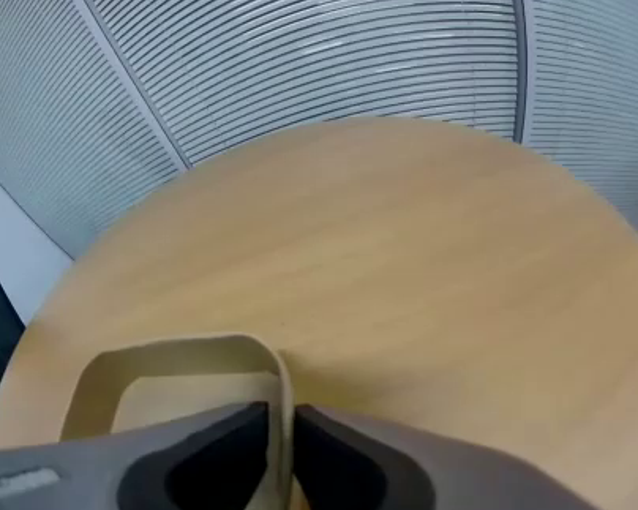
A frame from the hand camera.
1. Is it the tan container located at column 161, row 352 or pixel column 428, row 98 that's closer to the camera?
the tan container located at column 161, row 352
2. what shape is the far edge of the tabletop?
Rounded, a curved arc
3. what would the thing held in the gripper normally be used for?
It's normally used for holding or carrying small items.
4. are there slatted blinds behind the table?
Yes, horizontal slats
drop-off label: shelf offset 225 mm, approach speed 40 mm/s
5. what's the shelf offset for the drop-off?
225 mm
